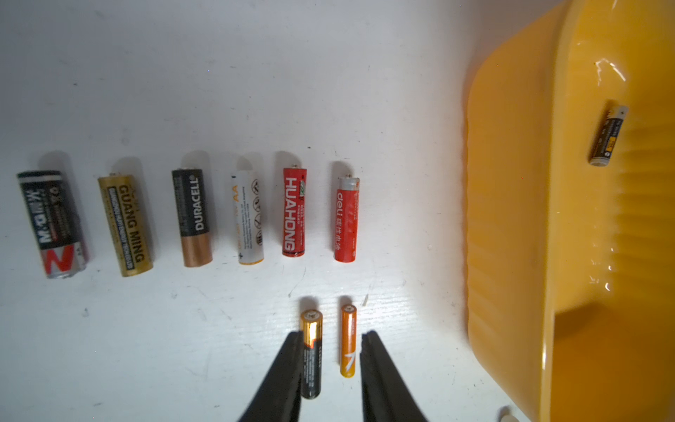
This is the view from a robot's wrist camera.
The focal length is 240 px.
Input: Measure how far the slim black-and-silver battery seen at x=601, y=155 is from the gripper's fingertips. [centimetres] Answer in a sentence.
Output: Measured at the fingertips, my distance to the slim black-and-silver battery seen at x=601, y=155 is 23.1 centimeters.
Input: Tell me how to nudge the arm so it's aiming right at the slim orange battery seen at x=348, y=341. [centimetres] Answer in a sentence.
Output: For the TCP to aim directly at the slim orange battery seen at x=348, y=341, the required in-plane correction is 0.9 centimeters to the right and 5.2 centimeters down.
Input: In a straight line, how far is the half-hidden battery seen at x=125, y=220 from the fingertips, in centimetres? Answer in a sentence.
Output: Measured at the fingertips, my distance to the half-hidden battery seen at x=125, y=220 is 11.3 centimeters.
Input: Measure the gap from the fingertips to the black-and-copper battery seen at x=310, y=318. [centimetres] Answer in a sentence.
Output: From the end effector fingertips to the black-and-copper battery seen at x=310, y=318 it is 5.1 centimeters.
Input: Robot, how far forward along the tool axis is the slim orange battery seen at x=348, y=341 from your fingertips, in centimetres? Answer in a sentence.
Output: The forward distance from the fingertips along the gripper's axis to the slim orange battery seen at x=348, y=341 is 3.6 centimeters.
